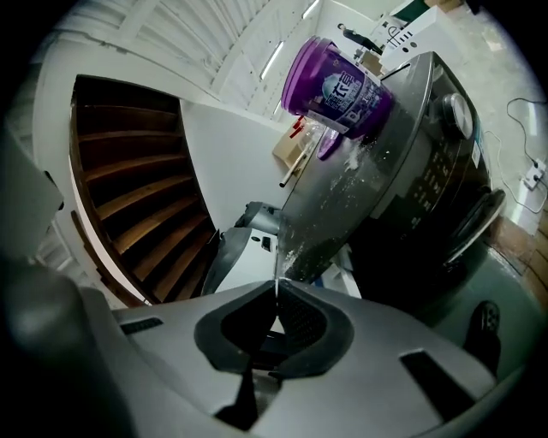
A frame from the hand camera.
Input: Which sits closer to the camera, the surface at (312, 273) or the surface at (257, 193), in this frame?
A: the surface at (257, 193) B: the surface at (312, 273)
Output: B
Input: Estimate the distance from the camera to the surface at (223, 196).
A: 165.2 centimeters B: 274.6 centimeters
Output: A
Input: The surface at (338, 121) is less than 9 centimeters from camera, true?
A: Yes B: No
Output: B
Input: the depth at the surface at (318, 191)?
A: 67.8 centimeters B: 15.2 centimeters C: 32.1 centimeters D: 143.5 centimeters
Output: C
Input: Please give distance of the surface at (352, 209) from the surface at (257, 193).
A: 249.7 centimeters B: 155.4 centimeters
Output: B
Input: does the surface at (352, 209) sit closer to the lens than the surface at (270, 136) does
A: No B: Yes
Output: B
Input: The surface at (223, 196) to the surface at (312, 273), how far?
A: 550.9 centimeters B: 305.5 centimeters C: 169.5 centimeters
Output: C
